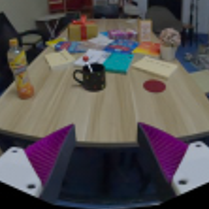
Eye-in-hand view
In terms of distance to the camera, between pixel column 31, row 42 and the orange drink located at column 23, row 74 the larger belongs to pixel column 31, row 42.
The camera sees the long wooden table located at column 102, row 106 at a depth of 22.4 in.
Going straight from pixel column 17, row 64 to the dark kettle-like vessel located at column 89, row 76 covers 10.4 in.
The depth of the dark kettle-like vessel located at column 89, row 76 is 23.8 in.
